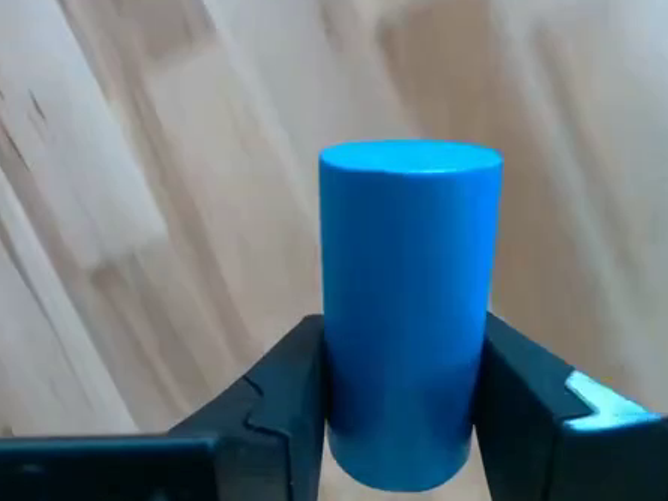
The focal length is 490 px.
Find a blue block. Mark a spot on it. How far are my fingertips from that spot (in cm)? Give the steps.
Where the fingertips would meet: pixel (392, 334), depth ≈ 10.9 cm
Blue block: pixel (407, 189), depth ≈ 7.0 cm
Ahead = object depth − fingertip depth = 7.0 − 10.9 = -3.9 cm
Right of the fingertips ≈ -0.2 cm
Down from the fingertips ≈ -2.8 cm
Total distance = √(ahead² + right² + down²) = √((-3.9)² + (-0.2)² + (-2.8)²) = 4.8 cm
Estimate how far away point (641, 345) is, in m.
0.166
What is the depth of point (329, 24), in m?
0.155
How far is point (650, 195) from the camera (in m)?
0.159
